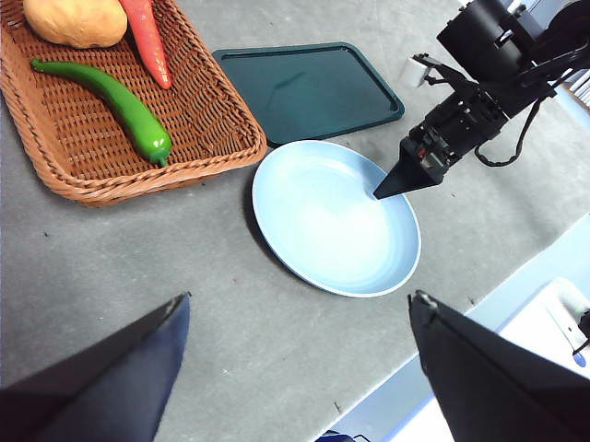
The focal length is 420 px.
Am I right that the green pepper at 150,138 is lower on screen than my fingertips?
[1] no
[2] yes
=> 1
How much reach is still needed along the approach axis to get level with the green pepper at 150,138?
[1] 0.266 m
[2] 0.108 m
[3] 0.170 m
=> 1
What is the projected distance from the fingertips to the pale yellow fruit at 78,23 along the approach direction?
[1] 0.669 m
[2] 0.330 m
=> 2
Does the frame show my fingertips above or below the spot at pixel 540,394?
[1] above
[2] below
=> 1
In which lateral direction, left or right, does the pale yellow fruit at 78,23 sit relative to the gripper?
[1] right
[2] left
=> 2
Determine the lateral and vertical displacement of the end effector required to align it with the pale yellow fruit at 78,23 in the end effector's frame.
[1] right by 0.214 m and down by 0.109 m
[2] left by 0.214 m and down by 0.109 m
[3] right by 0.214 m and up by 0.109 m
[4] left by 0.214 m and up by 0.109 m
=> 4
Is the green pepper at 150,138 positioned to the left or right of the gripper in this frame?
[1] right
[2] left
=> 2
